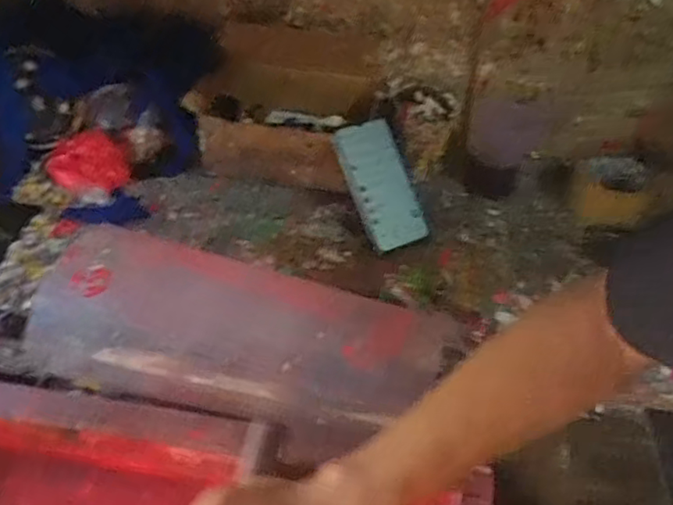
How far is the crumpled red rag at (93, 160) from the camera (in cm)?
75.4
